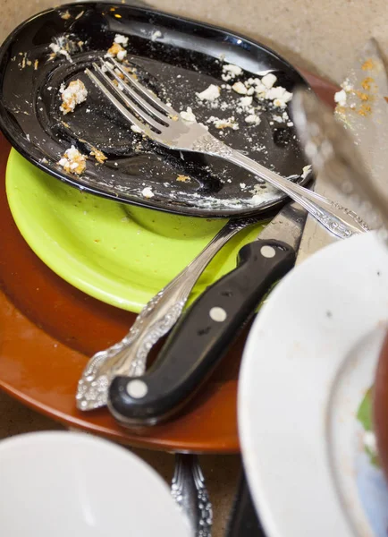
To grasp the serrated knife at (208, 327), the gripper must open about 23mm.
The span of the cake crumb at (72, 96) from edge to edge is 15mm.
The true length of the cake crumb at (72, 96), not its pixel size, is 21mm.
The camera is separated from the metal fork at (208, 145) by 460mm.
The estimated depth of the green plate at (110, 239) from the camera is 453mm.
The serrated knife at (208, 327) and the metal fork at (208, 145) are 127mm apart.
Between the serrated knife at (208, 327) and the cake crumb at (72, 96), the object deeper in the scene is the cake crumb.
